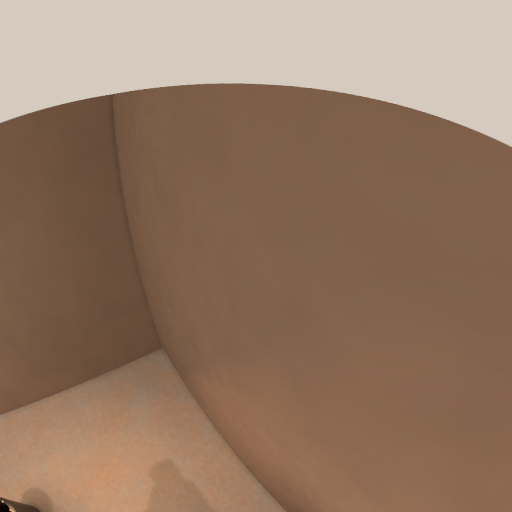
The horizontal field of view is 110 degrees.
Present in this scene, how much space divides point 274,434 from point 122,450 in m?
2.09

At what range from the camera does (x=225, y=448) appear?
2125 mm

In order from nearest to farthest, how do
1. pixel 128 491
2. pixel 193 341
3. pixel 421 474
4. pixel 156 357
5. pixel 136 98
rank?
pixel 421 474
pixel 136 98
pixel 193 341
pixel 128 491
pixel 156 357

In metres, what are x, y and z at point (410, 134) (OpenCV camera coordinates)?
(0.181, -0.142, 0.253)

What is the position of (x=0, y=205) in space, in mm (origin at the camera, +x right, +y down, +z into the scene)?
(-1785, -353, 1223)

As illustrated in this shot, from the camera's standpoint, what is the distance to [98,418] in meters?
2.15

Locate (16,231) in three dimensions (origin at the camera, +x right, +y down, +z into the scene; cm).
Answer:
(-175.9, -18.0, 138.9)

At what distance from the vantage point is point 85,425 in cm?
204.1

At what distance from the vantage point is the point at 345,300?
429mm

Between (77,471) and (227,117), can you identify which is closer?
(227,117)

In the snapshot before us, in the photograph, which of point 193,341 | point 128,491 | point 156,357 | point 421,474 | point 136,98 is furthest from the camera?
point 156,357

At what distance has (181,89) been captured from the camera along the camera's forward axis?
2.096 feet

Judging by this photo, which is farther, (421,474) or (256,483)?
(256,483)

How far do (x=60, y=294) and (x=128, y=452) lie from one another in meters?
1.68

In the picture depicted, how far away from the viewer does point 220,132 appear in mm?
560

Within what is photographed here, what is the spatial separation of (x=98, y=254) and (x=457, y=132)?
2.34 m

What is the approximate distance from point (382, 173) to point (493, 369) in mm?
308

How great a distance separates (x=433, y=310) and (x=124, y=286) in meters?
2.48

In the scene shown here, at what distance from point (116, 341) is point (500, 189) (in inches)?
121.99

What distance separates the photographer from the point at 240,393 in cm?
109.4

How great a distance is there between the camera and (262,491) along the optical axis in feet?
5.82

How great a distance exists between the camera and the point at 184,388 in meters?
2.64
